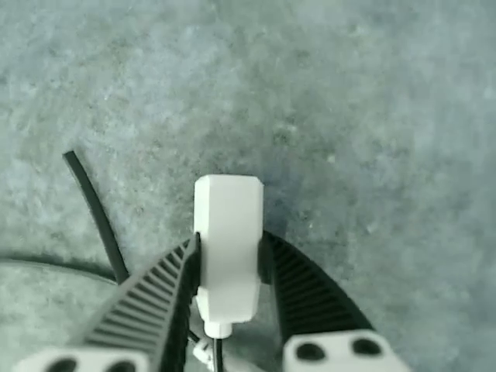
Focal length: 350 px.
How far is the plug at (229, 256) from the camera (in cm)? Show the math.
True span ~ 2.0 cm
Opposite edges: (201, 256), (259, 256)
Span in the image = 259 - 201 = 58 px
Depth = focal length * true span / span in the image = 350 * 2.0 / 58 = 12.1 cm
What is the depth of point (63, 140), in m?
0.146
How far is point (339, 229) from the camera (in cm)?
13.7
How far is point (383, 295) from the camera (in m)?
0.135
